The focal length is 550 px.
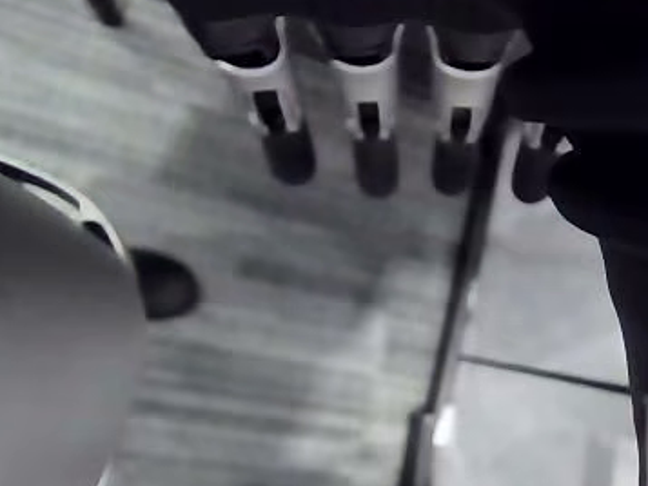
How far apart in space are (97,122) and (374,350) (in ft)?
1.179

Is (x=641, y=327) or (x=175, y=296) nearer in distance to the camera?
(x=641, y=327)

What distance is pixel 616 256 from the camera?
6.4 cm

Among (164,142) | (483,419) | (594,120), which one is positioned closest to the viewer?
(594,120)

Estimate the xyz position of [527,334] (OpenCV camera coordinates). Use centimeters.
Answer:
(17.3, 7.8, 44.3)

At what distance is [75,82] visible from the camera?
23.53 inches

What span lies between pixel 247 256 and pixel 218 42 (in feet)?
1.552

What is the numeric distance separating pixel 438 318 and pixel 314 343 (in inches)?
5.78

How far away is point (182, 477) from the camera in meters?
0.570

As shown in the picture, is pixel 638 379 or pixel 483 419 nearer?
pixel 638 379

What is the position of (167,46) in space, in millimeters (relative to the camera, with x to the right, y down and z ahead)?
(-151, -196, 618)

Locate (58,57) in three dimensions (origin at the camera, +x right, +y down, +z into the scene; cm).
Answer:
(-24.4, -17.3, 59.8)

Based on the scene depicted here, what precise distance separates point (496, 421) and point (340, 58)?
40.2 centimetres

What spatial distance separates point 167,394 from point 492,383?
0.322 meters

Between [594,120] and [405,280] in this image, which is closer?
[594,120]

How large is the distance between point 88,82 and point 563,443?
544mm

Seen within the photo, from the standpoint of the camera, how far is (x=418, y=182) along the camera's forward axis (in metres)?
0.648

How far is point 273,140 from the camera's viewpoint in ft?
0.547

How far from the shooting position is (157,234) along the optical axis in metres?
0.592

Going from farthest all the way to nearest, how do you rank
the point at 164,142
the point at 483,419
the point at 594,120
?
the point at 164,142, the point at 483,419, the point at 594,120

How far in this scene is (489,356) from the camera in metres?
0.495

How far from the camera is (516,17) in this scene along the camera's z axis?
0.065 meters

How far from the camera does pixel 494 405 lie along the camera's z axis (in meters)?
0.463
